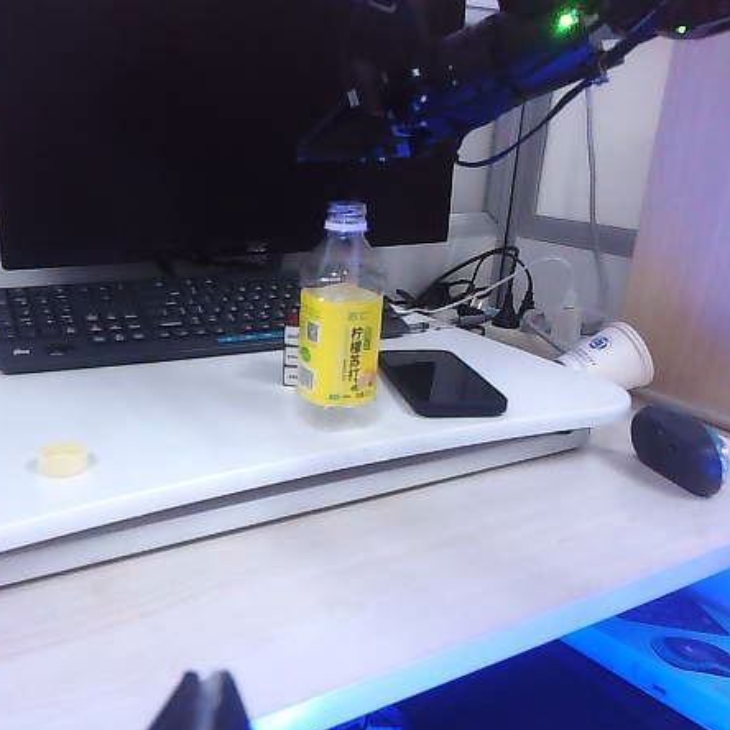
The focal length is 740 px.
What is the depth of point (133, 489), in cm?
49.3
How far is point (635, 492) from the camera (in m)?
0.640
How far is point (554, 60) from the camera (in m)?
0.438
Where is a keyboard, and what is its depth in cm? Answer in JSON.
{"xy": [140, 318], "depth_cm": 78.1}
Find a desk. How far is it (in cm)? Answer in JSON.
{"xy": [288, 619], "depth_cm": 46.3}
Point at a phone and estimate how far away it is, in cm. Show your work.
Location: (443, 380)
Opposite edges: (390, 383), (490, 383)
Size in pixels = 490 - 390 = 100 px
Real size ≈ 9.1 cm
Depth = focal length × real size / size in pixels = 740 × 9.1 / 100 = 67.3 cm
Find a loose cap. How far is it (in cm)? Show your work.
Location: (64, 459)
Opposite edges: (38, 458), (87, 458)
Size in pixels = 87 - 38 = 49 px
Real size ≈ 3.2 cm
Depth = focal length × real size / size in pixels = 740 × 3.2 / 49 = 48.3 cm
